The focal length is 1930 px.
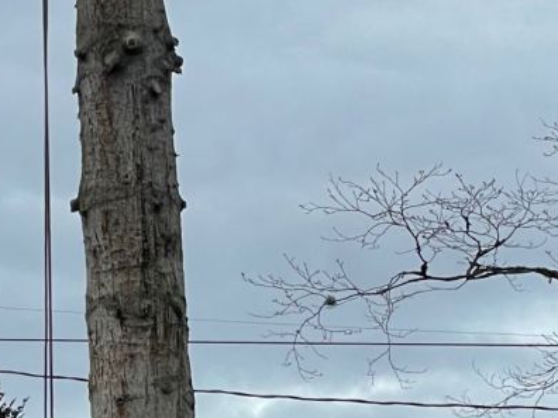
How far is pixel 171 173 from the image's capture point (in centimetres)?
508

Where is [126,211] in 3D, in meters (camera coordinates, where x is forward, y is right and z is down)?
(4.96, -0.39, 0.01)

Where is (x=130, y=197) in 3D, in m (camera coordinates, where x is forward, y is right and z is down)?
(4.97, -0.38, -0.03)

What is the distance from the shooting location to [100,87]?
5125mm

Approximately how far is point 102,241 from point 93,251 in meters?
0.04

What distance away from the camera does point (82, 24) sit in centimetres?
524

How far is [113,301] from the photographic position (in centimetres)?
490

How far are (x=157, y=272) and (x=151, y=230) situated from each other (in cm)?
11

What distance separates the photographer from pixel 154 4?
17.2 feet

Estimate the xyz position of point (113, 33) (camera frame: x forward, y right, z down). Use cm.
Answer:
(514, -44, -47)

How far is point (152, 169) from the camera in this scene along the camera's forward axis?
503 cm

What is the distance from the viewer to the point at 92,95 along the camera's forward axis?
5140mm

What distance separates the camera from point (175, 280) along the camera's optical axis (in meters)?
4.97

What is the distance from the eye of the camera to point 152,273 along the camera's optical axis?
4.93 metres
